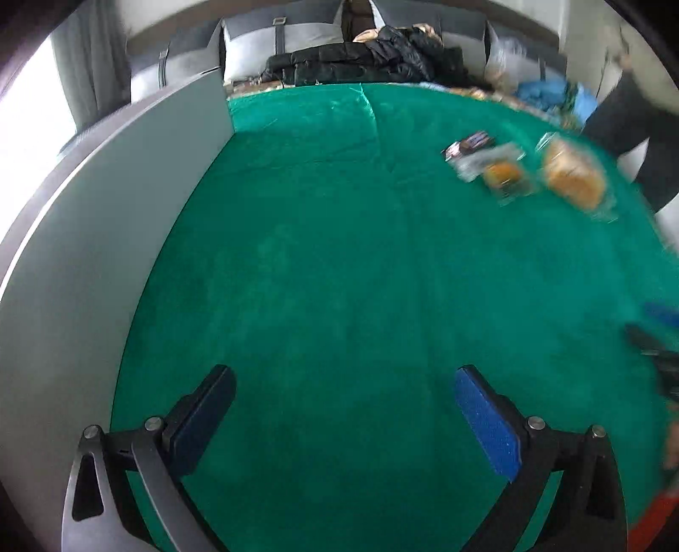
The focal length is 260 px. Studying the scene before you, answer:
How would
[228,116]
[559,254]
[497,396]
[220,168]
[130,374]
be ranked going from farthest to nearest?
[228,116], [220,168], [559,254], [130,374], [497,396]

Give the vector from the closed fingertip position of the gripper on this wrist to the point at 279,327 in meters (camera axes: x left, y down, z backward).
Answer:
(0.034, -0.016, -0.007)

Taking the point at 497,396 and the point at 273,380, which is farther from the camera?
the point at 273,380

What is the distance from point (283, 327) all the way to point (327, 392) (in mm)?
42

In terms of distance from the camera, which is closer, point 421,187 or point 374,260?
point 374,260

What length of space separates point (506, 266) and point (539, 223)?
0.259ft

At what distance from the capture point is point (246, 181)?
8.32 inches

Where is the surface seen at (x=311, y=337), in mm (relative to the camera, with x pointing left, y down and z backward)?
(16, 23, -134)

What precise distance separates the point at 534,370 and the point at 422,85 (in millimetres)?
893

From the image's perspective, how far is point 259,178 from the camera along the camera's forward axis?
21.1 cm

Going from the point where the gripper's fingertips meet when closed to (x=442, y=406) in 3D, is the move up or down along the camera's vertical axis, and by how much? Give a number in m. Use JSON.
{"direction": "down", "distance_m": 0.020}

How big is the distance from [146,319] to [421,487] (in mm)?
190

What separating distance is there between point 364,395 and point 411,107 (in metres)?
0.390

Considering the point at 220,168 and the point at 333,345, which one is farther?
the point at 220,168

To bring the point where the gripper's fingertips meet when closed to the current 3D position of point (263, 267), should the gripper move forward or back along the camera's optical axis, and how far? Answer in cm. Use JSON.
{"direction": "forward", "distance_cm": 2.8}

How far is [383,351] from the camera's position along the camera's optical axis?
12.9 cm

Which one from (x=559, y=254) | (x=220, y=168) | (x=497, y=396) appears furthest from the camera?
(x=220, y=168)

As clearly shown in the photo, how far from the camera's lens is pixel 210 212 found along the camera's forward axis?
0.191m

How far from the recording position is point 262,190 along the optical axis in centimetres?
20.2

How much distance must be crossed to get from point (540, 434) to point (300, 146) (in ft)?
0.955

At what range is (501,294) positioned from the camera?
5.64 inches

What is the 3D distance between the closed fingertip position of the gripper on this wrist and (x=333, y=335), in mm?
14

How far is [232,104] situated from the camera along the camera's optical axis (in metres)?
0.364

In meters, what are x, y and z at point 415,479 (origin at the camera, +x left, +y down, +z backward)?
(-0.033, 0.085, -0.094)

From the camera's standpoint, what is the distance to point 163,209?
0.171m

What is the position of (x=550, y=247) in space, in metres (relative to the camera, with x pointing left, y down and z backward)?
(-0.171, -0.038, -0.163)

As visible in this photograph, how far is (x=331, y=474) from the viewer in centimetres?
9.8
